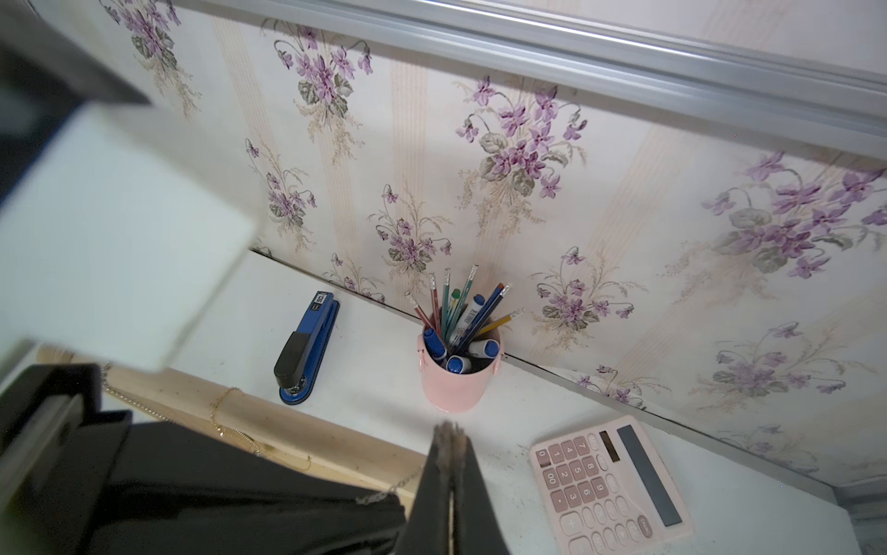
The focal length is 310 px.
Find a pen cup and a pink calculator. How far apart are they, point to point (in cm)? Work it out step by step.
Pen cup: at (454, 391), depth ≈ 37.0 cm
Pink calculator: at (611, 496), depth ≈ 36.1 cm
Gap across the image ≈ 21.2 cm
Depth gap = 37.0 − 36.1 = 0.9 cm
Total distance = √(gap across the image² + depth gap²) = √(21.2² + 0.9²) = 21.2 cm
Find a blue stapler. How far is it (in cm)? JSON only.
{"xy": [297, 366], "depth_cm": 38.9}
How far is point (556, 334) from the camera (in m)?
0.444
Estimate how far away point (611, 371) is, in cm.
45.3
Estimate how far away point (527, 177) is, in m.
0.316
